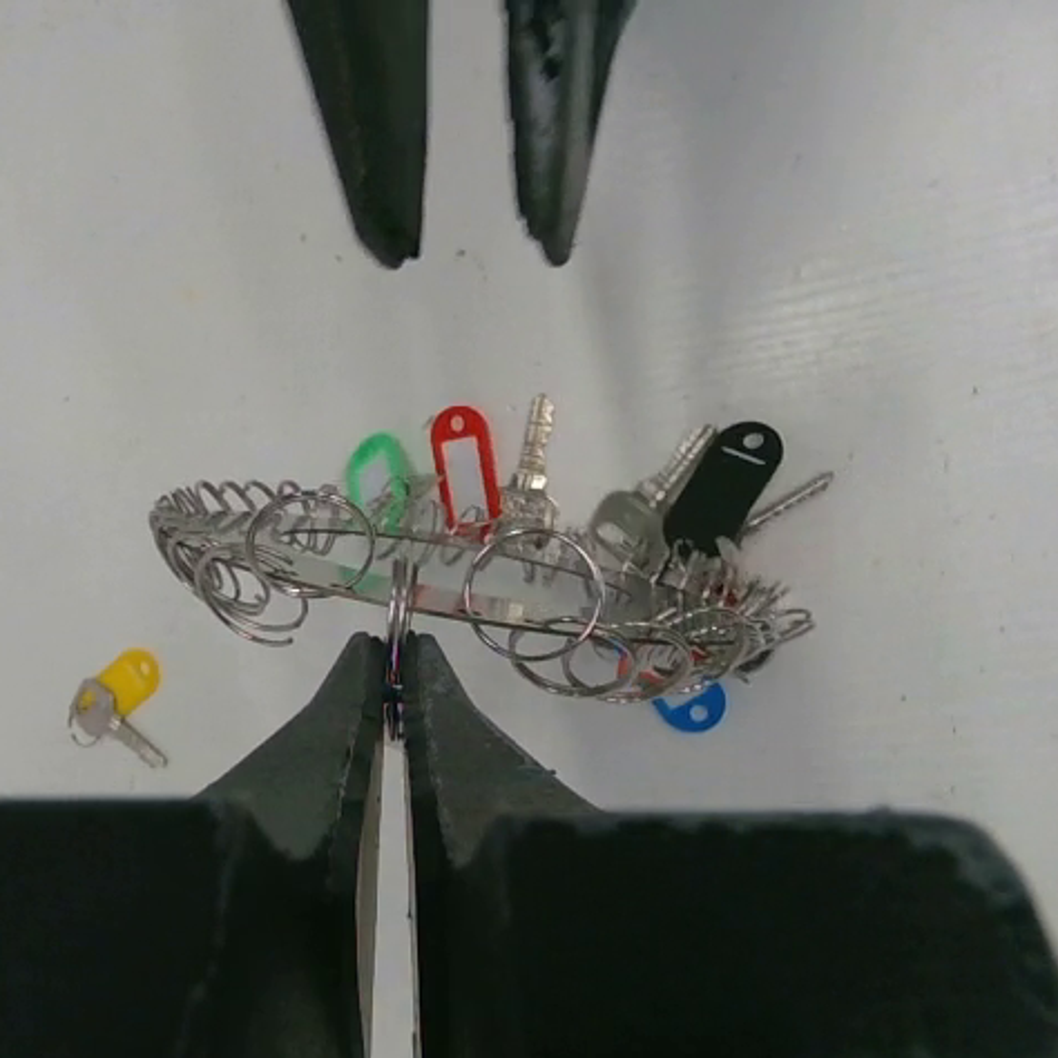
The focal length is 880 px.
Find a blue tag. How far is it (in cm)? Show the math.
Position in the image: (695, 715)
Edges: (664, 720), (727, 702)
Apparent size = sqrt((727 - 664)**2 + (720 - 702)**2) = 66 px
Actual size ~ 2.1 cm
Depth = focal length * actual size / apparent size = 880 * 2.1 / 66 = 28.0 cm
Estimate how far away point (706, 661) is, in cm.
28.7
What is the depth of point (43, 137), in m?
0.370
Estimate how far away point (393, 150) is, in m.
0.102
